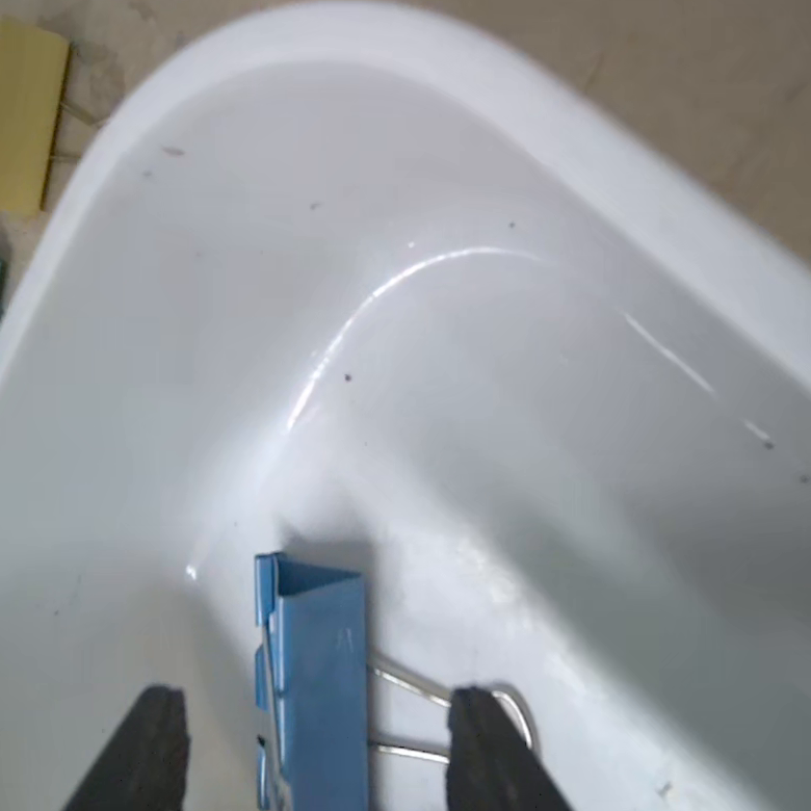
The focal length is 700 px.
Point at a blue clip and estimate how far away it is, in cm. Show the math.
Location: (309, 660)
Edges: (263, 732), (367, 732)
Apparent size = 367 - 263 = 104 px
True size ≈ 2.0 cm
Distance = focal length × true size / apparent size = 700 × 2.0 / 104 = 13.5 cm
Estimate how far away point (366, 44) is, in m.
0.069
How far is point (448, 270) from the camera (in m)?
0.132
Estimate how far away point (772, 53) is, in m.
0.104
